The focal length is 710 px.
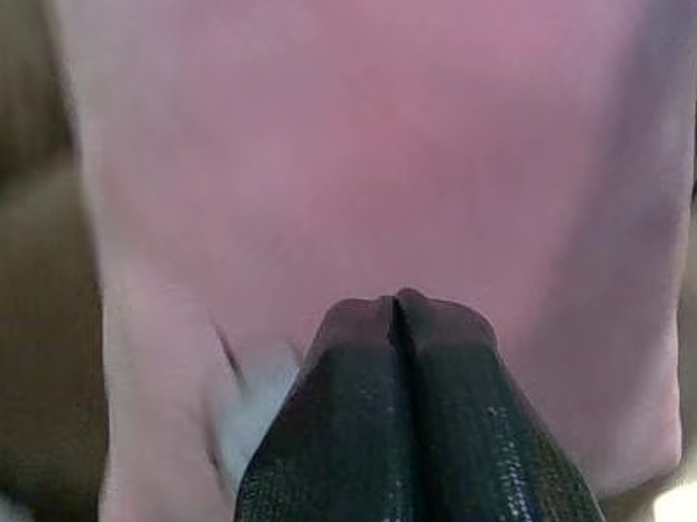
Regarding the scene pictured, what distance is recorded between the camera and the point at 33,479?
37.0 cm

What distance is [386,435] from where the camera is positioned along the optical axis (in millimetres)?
64

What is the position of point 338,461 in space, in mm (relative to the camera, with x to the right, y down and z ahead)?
(-1, 18, 62)

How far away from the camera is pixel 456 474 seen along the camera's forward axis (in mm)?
60

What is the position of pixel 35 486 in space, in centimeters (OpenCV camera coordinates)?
(-16.6, 12.0, 37.1)

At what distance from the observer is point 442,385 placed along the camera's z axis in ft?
0.224

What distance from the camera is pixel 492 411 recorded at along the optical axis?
2.58 inches

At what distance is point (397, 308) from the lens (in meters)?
0.089

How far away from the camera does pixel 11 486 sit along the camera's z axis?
0.371 meters

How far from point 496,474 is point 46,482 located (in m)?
0.368

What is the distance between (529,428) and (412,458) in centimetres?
1.1

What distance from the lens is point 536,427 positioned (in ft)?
0.219

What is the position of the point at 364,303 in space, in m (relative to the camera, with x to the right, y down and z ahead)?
(0.002, 0.006, 0.095)

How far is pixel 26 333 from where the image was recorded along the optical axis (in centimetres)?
39.3
